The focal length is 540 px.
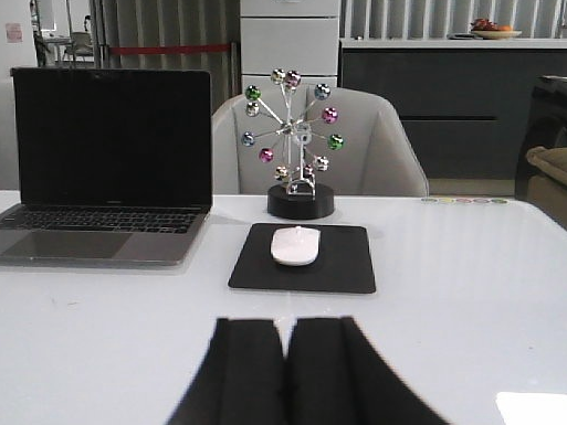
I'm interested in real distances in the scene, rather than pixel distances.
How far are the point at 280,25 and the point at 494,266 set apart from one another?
9.230 feet

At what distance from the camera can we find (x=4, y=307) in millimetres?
556

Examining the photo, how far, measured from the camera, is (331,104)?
106.9 centimetres

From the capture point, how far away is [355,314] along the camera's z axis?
1.789 feet

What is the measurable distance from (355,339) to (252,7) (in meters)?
3.324

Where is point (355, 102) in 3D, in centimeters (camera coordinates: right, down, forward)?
(14.0, -21.6, 106.5)

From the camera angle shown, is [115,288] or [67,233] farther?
[67,233]

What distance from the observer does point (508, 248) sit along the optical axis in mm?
708

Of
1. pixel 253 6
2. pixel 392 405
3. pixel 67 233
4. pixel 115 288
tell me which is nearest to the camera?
pixel 392 405

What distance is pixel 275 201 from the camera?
2.705 feet

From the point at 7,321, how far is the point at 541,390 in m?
0.481

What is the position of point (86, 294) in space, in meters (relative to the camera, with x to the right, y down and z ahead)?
(-0.210, 0.087, 0.582)

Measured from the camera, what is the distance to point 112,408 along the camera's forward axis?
16.16 inches

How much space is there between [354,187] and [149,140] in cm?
42.9

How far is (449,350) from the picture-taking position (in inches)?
19.15

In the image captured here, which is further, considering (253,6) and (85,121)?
(253,6)

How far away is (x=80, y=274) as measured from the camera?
627 millimetres

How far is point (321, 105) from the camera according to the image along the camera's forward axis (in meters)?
1.071

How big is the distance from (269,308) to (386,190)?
49.5 centimetres

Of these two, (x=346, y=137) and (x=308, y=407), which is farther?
(x=346, y=137)

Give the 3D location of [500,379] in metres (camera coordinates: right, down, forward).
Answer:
(0.175, 0.135, 0.447)

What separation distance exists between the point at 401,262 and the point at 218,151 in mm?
473

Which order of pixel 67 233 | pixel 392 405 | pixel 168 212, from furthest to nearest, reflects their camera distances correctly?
pixel 168 212 → pixel 67 233 → pixel 392 405
